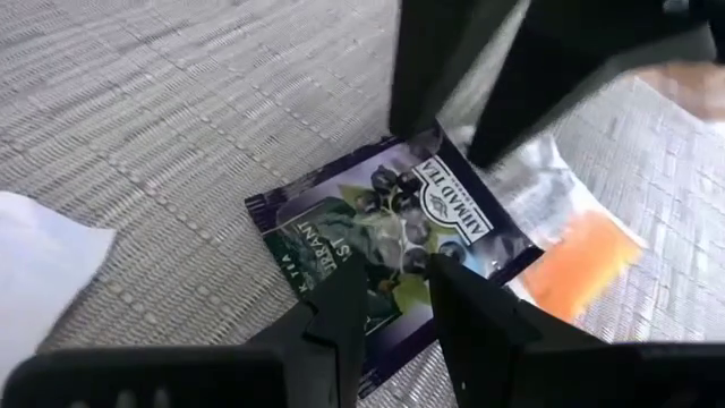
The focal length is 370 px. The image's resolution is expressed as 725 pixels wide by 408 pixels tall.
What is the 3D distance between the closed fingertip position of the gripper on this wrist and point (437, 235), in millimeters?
16

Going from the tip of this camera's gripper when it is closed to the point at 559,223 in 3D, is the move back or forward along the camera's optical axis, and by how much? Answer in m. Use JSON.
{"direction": "forward", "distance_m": 0.027}

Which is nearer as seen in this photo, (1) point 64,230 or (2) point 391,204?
(1) point 64,230

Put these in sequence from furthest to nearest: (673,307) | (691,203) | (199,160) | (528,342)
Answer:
(691,203) → (673,307) → (199,160) → (528,342)

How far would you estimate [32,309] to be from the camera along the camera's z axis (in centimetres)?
7.8

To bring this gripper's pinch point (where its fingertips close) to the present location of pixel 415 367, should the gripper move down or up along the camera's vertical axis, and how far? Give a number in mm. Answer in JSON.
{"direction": "down", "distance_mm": 24}

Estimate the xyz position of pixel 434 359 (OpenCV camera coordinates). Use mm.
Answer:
(18, 42, 98)

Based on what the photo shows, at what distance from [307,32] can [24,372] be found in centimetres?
14.8

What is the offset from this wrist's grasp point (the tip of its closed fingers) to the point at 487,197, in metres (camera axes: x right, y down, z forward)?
(0.031, -0.021, 0.020)

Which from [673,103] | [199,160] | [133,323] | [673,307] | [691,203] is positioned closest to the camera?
[133,323]

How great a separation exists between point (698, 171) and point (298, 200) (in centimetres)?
20.0

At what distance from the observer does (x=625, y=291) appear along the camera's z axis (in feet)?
0.42

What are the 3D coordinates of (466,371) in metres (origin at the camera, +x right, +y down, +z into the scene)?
(0.021, 0.035, 0.078)

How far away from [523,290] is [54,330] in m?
0.12

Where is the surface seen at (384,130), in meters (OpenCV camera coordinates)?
(0.006, -0.027, 0.136)

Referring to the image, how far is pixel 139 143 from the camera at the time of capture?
107mm

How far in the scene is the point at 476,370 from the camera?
0.07m

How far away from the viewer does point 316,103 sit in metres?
0.13

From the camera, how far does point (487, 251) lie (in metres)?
0.12

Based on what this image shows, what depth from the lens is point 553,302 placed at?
0.386 feet

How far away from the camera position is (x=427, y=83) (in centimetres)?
10.2

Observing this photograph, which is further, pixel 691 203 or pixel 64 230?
pixel 691 203

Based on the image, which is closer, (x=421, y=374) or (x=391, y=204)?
(x=421, y=374)

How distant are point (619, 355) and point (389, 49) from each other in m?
0.15

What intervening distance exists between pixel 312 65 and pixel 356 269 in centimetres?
9.0

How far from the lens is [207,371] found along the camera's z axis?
1.34 inches

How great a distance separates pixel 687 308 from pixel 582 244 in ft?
0.14
